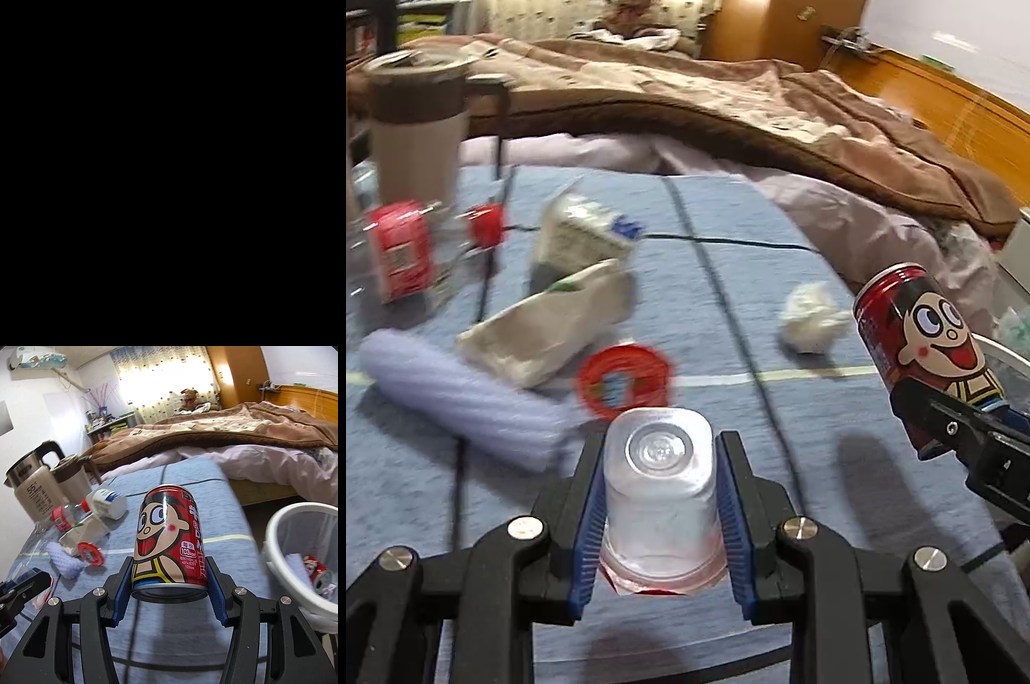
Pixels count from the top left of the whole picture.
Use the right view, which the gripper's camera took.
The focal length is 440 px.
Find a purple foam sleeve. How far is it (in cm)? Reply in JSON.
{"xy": [460, 401], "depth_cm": 17.1}
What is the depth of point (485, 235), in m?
0.269
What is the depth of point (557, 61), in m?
1.189
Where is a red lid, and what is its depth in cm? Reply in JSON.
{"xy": [624, 379], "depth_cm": 20.3}
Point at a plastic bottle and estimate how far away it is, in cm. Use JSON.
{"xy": [382, 255], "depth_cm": 20.8}
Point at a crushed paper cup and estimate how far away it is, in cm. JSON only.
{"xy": [553, 326], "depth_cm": 20.6}
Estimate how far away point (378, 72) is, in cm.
21.5
